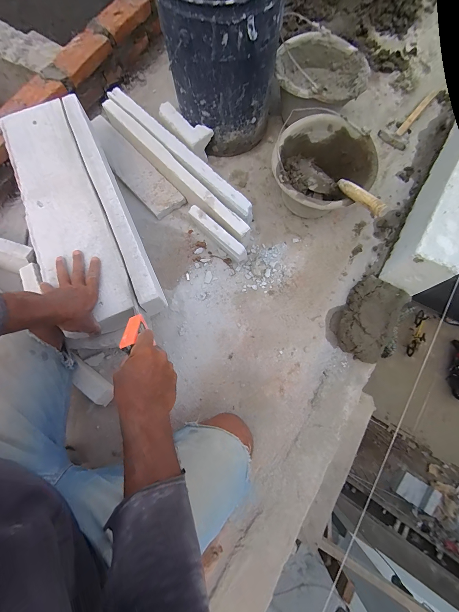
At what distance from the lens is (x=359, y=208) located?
0.811 m

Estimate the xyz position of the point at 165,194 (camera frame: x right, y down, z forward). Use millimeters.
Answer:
(-188, -327, 786)

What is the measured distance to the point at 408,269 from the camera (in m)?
0.626

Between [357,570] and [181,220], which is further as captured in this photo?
[357,570]

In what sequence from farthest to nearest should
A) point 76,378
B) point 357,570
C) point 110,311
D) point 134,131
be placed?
1. point 357,570
2. point 134,131
3. point 76,378
4. point 110,311

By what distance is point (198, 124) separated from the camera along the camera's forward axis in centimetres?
75.3

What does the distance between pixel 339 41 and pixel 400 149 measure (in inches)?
13.86

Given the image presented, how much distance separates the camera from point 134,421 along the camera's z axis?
0.331m

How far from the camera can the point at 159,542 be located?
252 millimetres

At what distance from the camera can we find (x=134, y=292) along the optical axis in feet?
1.793

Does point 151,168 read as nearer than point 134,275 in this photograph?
No

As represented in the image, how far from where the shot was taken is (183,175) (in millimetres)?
738

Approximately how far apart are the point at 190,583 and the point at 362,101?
4.074ft

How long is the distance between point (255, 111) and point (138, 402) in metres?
0.786

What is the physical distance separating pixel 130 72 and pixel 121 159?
0.359 meters

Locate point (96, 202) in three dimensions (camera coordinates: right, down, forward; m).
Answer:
(-0.296, -0.230, 0.593)

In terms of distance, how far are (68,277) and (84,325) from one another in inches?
4.64

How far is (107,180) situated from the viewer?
59.8 centimetres

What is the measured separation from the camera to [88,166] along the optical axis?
0.620m

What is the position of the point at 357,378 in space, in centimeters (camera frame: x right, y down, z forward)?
(32.5, 18.6, 67.9)

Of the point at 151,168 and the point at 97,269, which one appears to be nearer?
the point at 97,269

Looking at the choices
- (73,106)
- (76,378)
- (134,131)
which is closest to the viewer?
(76,378)

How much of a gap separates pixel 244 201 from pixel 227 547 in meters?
0.820
